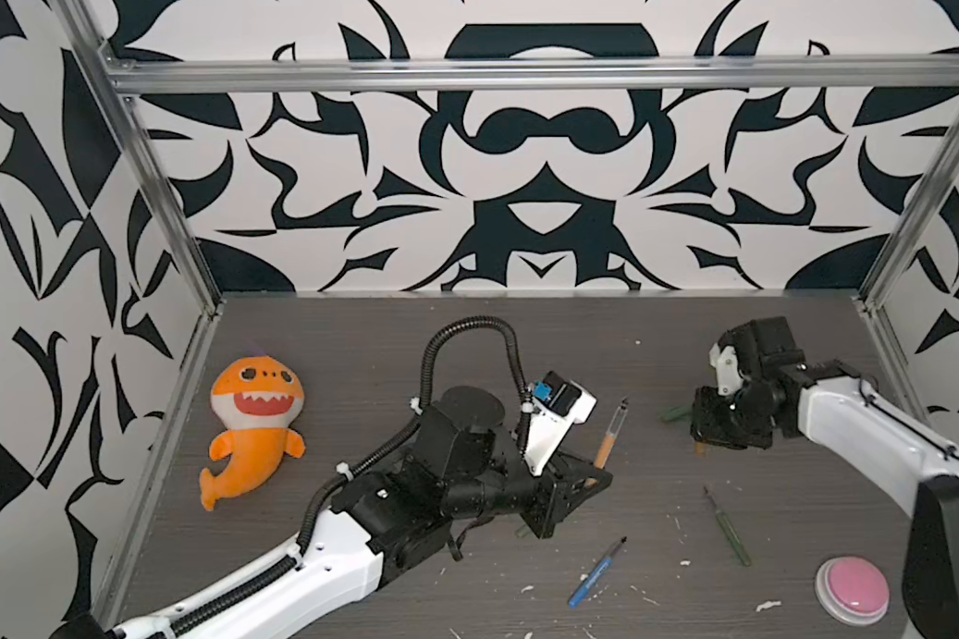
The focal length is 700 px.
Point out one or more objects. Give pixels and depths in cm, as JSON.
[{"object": "orange shark plush toy", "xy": [257, 401], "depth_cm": 98.9}, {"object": "blue pen", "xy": [588, 585], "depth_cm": 90.0}]
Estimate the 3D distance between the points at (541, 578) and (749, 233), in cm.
68.8
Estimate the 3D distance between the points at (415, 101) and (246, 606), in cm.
77.8
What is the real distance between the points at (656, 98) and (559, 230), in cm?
27.2
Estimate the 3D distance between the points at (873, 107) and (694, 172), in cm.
26.3
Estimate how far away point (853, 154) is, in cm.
109.1
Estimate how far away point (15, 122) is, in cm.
80.7
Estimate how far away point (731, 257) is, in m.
1.232
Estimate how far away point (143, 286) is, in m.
1.096
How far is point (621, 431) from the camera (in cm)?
70.7
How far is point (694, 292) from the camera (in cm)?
127.2
